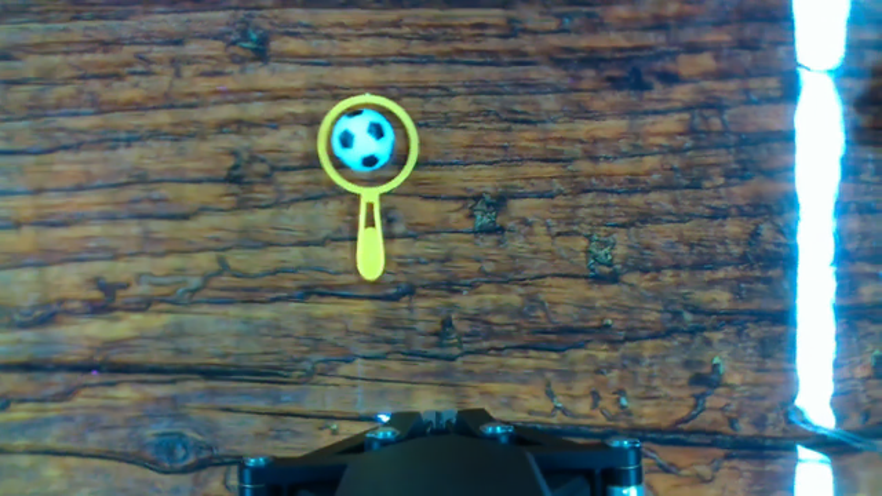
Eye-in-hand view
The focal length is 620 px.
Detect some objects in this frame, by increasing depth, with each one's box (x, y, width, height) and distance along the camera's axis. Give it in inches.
small soccer ball: [331, 109, 65, 63]; 13.8 in
yellow plastic ring wand: [317, 94, 102, 187]; 15.1 in

